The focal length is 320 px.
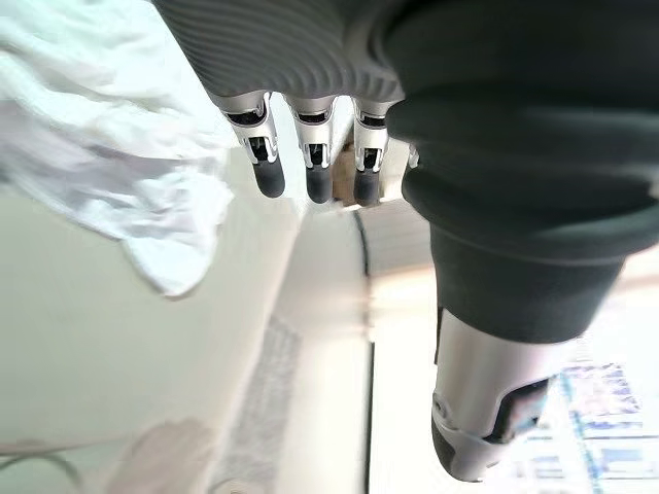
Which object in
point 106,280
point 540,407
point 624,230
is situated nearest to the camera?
point 624,230

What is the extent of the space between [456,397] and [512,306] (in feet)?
0.167

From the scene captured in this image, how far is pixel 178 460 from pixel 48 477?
0.123 m

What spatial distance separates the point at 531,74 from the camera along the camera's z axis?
0.038 meters

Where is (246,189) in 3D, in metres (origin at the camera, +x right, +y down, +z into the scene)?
(-0.141, -0.118, 0.504)

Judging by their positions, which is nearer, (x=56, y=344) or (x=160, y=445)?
(x=56, y=344)

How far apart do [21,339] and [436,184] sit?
32.3 cm

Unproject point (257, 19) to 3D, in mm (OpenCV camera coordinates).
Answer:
(-13, -40, 52)

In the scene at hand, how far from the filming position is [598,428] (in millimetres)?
1601

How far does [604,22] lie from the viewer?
3.3cm

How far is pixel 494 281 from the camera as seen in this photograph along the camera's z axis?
60 mm

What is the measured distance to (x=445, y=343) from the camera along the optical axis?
8.6 centimetres

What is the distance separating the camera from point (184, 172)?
0.328m

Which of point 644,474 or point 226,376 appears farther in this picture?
point 644,474

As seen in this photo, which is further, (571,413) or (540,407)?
(571,413)

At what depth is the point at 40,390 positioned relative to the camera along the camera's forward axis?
25.3cm

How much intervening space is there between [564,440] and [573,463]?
0.341 ft

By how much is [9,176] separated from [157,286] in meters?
0.145

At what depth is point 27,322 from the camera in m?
0.242

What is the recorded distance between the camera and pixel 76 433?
281 millimetres

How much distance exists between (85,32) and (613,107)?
1.106 feet

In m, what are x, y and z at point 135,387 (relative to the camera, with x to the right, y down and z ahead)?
(-0.197, 0.121, 0.314)

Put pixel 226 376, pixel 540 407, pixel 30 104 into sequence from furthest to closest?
pixel 226 376, pixel 30 104, pixel 540 407
